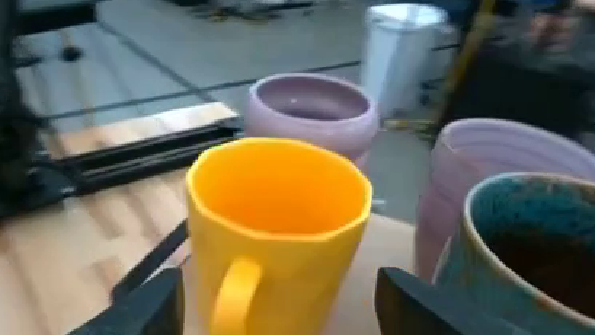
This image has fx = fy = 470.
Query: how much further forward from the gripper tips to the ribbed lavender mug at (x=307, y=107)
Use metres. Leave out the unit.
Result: 0.217
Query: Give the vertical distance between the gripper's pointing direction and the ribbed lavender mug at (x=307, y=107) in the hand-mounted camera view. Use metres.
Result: up by 0.007
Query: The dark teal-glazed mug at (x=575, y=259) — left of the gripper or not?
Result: no
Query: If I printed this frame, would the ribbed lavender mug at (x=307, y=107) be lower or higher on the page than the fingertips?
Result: higher
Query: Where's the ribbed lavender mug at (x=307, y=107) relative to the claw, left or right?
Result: right
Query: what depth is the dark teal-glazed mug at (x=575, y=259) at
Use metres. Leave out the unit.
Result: 0.221
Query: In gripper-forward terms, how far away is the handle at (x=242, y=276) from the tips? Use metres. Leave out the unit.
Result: 0.071
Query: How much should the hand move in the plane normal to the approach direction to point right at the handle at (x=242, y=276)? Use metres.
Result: left by 0.010 and down by 0.038
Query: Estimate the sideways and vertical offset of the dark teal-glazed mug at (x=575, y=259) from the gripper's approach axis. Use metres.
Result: right by 0.148 and down by 0.047
